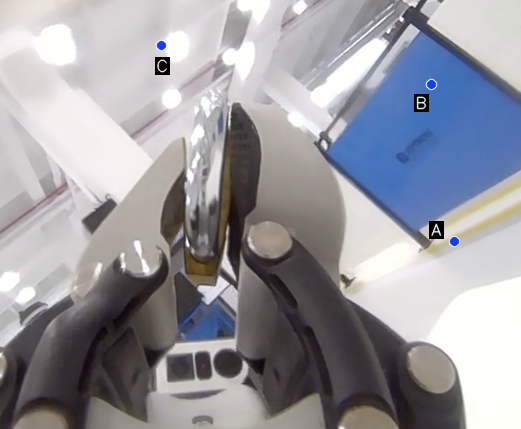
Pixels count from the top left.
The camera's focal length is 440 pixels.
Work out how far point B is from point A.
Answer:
1.15 metres
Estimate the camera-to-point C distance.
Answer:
4.56 metres
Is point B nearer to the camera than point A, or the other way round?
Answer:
point B
